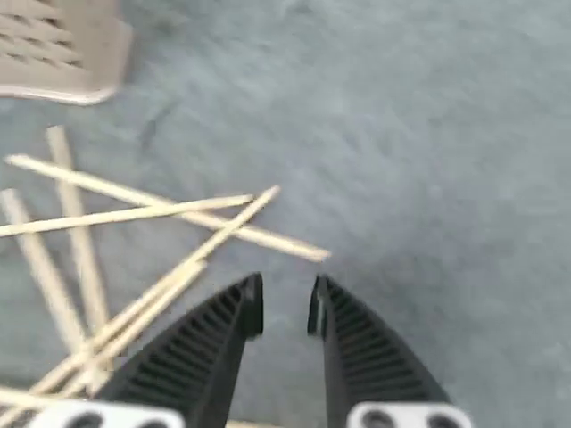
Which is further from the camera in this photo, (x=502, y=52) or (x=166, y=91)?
(x=502, y=52)

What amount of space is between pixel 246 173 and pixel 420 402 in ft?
0.653

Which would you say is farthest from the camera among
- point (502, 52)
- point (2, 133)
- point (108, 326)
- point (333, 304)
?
point (502, 52)

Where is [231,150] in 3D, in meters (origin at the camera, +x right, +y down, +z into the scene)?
(-0.041, -0.042, 0.263)

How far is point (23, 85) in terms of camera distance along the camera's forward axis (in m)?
0.254

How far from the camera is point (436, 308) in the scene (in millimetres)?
246

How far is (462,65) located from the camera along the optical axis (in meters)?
0.312

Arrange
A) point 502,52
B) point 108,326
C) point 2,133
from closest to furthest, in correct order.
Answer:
point 108,326
point 2,133
point 502,52

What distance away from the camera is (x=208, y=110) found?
10.63 inches

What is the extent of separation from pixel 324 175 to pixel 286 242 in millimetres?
53

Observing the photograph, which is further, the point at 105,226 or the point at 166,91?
the point at 166,91

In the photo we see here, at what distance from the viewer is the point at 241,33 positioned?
0.294 metres

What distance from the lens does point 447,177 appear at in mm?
277

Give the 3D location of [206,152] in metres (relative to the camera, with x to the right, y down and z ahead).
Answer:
(-0.057, -0.041, 0.260)

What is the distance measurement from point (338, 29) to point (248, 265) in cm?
19.4

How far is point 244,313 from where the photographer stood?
0.374 feet

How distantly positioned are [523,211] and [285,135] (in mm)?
170

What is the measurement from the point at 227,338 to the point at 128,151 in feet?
0.631

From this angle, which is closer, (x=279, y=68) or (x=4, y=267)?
(x=4, y=267)

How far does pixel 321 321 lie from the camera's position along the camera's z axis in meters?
0.116

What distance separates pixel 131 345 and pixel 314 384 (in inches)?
4.00

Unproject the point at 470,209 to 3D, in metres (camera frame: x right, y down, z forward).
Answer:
(0.118, -0.004, 0.271)

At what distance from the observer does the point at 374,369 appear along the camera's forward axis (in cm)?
8.9
